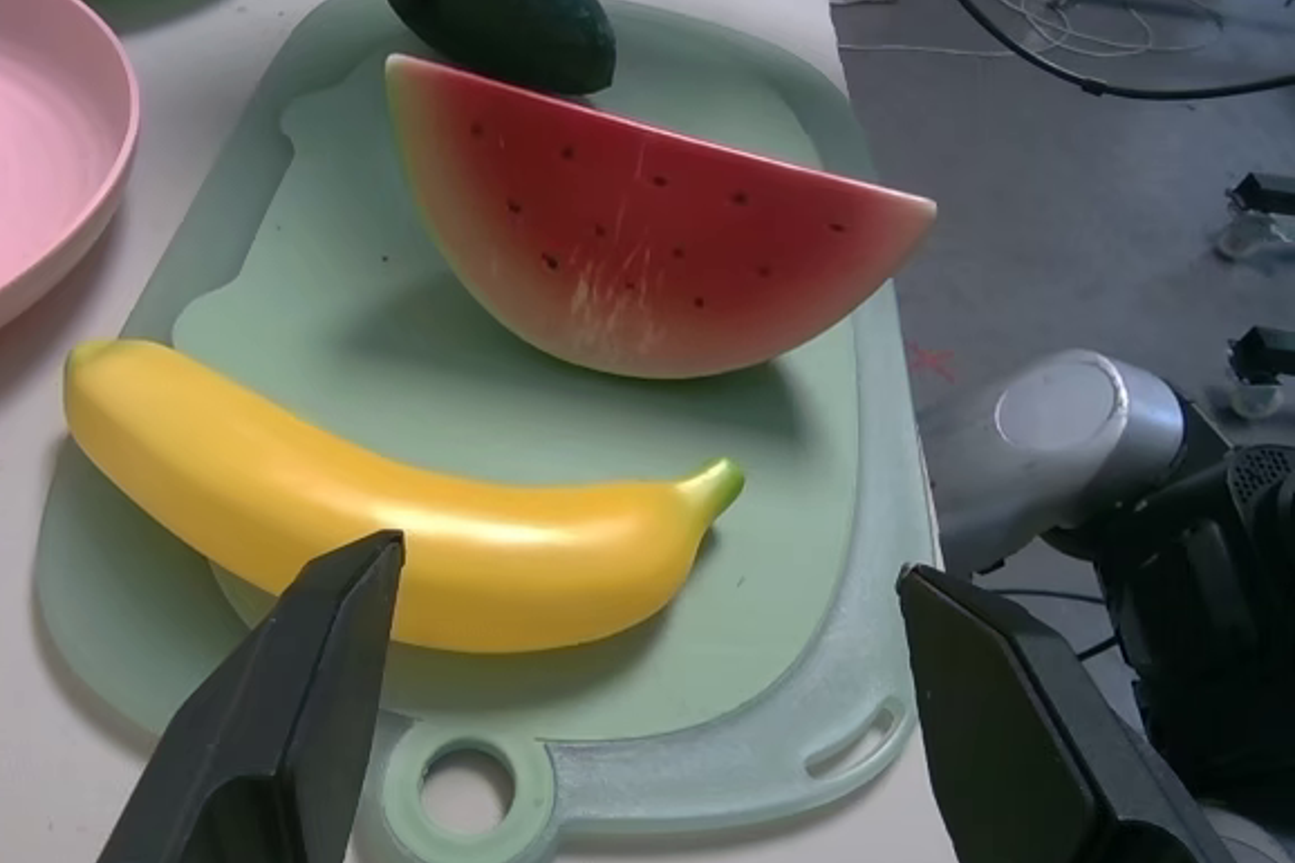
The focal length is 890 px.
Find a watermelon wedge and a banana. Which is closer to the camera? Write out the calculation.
Watermelon wedge: pixel (646, 238), depth ≈ 21.3 cm
Banana: pixel (467, 530), depth ≈ 17.5 cm
Compare the depths: 17.5 < 21.3
Closer: banana
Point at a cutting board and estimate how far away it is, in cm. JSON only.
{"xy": [379, 418], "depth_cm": 22.7}
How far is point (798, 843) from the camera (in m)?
0.181
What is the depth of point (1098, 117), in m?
1.715
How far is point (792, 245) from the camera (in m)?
0.211
